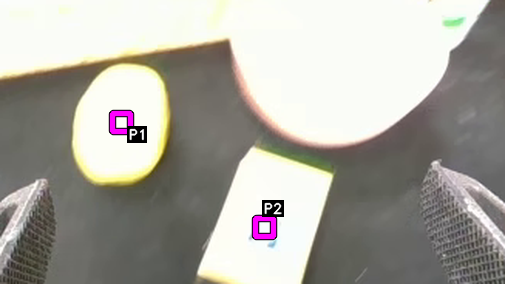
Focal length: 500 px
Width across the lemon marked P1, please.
64 millimetres
